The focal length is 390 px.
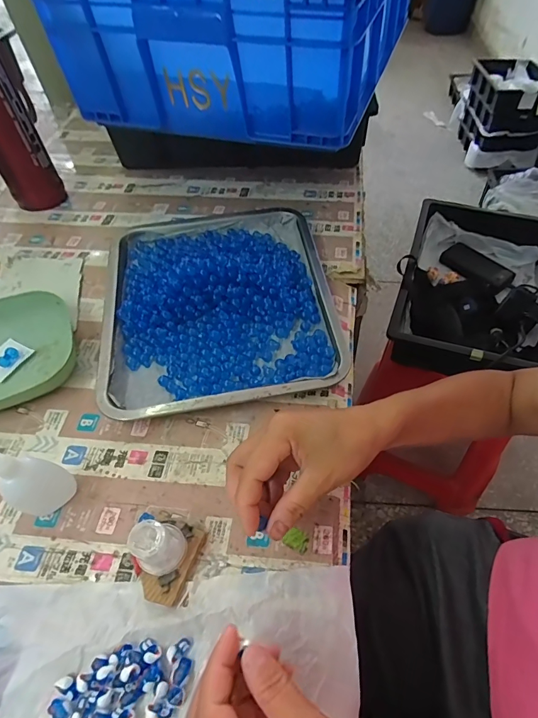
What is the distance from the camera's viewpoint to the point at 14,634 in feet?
0.971

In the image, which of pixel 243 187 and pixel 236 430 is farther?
pixel 243 187

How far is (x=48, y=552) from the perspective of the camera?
33.7 cm

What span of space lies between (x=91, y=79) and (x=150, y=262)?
0.252 m

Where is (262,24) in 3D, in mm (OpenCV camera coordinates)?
(-2, -351, 474)

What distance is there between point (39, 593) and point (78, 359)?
24.4 centimetres

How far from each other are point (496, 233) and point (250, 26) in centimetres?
66.9

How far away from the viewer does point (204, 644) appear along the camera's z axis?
276 mm

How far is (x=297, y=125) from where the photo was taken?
0.525m

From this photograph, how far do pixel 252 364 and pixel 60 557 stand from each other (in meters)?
0.249

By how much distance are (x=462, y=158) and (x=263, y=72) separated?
78.97 inches

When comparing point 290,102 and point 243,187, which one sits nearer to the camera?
point 290,102

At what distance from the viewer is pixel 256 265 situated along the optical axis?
1.620 ft

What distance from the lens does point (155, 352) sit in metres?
0.456

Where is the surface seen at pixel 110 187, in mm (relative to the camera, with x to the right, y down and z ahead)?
(-253, -269, 712)

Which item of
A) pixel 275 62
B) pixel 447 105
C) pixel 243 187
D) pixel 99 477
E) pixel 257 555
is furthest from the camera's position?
pixel 447 105

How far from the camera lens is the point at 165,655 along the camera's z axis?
27.2 centimetres

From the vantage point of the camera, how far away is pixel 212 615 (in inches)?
11.20

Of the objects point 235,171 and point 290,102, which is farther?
point 235,171

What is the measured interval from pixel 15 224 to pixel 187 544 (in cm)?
56.3

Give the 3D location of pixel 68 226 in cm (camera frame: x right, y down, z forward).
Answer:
(-28.9, -18.4, 63.7)

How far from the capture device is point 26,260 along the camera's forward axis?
0.573 m

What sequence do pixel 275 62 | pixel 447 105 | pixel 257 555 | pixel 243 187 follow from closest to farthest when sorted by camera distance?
pixel 257 555 → pixel 275 62 → pixel 243 187 → pixel 447 105
